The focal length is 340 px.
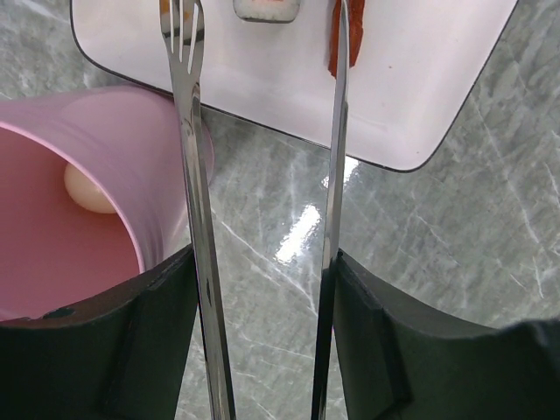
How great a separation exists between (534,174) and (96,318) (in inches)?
12.94

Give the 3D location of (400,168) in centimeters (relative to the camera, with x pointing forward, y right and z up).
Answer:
(24.3, 8.6, 3.1)

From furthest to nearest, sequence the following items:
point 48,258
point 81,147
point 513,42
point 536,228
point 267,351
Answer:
1. point 267,351
2. point 536,228
3. point 513,42
4. point 48,258
5. point 81,147

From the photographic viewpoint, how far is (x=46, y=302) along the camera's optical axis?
6.67 inches

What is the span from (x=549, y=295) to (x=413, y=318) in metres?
0.350

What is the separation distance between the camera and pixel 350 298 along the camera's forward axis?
105 mm

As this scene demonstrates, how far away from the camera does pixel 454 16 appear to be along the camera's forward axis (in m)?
0.219

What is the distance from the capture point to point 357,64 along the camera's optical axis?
0.233 meters

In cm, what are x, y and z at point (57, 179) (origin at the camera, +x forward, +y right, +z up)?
(22.0, -14.4, 2.1)

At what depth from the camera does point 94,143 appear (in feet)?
0.410

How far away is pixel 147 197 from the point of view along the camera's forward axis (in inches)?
5.42

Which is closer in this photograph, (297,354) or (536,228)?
(536,228)

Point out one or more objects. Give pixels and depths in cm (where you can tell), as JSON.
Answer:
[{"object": "roll", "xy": [267, 9]}, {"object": "ball", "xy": [88, 186]}, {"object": "meat strip", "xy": [331, 52], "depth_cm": 22.4}]

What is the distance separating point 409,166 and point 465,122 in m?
0.065

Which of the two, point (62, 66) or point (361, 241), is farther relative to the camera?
point (361, 241)

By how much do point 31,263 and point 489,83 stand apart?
320 mm

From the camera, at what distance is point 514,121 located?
0.261 m

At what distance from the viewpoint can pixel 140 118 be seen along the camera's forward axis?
0.570 ft
